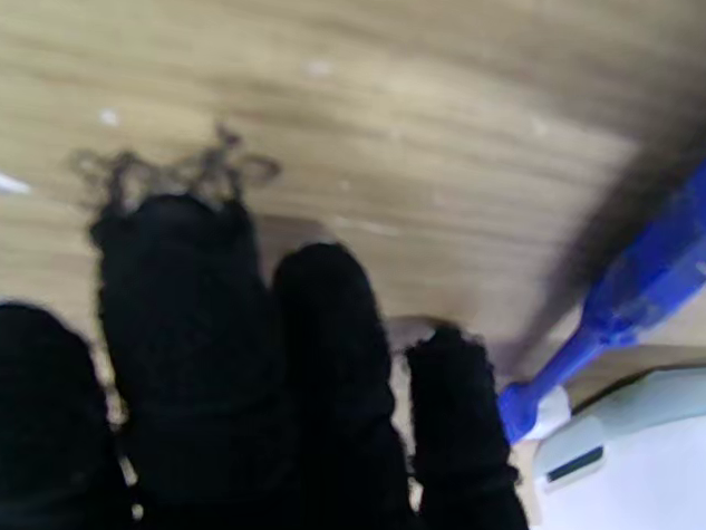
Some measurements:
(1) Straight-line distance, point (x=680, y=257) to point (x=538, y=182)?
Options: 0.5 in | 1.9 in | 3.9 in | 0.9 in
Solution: 0.9 in
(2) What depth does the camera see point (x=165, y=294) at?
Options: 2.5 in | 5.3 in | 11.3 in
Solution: 2.5 in
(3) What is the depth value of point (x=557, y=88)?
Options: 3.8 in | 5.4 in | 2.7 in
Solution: 2.7 in
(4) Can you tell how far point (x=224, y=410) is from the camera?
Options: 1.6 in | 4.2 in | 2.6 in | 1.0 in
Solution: 2.6 in
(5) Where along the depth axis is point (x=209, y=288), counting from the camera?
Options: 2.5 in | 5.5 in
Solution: 2.5 in
